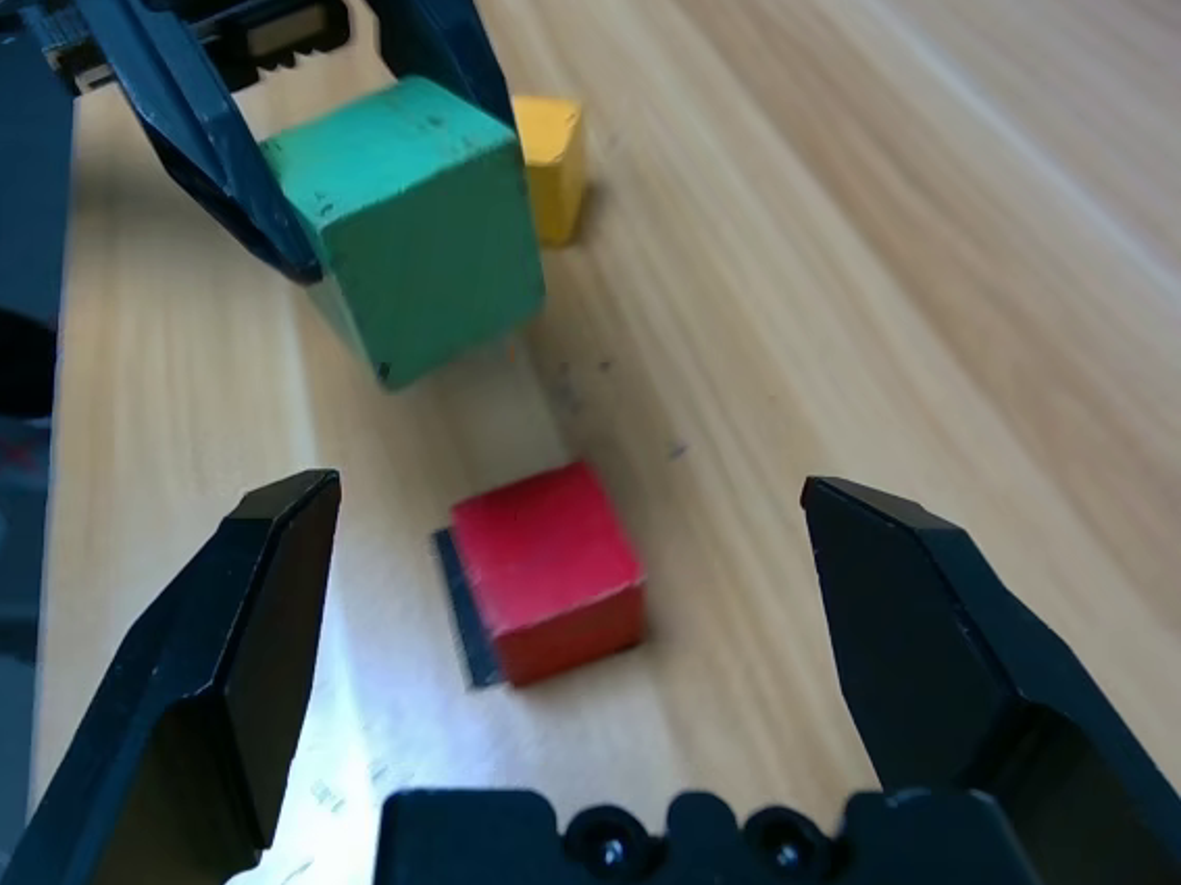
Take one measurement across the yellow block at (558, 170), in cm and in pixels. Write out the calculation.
Actual size ≈ 5.6 cm
Endpoints: (545, 97), (572, 240)
Apparent size = √((572 − 545)² + (240 − 97)²) = 146 px
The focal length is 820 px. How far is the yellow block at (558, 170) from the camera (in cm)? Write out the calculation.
Distance from the camera = focal length × actual size ÷ apparent size = 820 × 5.6 ÷ 146 = 31.5 cm
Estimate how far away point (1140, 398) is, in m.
0.26
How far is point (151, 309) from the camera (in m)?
0.33
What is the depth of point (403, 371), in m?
0.17
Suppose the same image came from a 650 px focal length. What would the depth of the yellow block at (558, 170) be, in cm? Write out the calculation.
Distance from the camera = focal length × actual size ÷ apparent size = 650 × 5.6 ÷ 146 = 24.9 cm
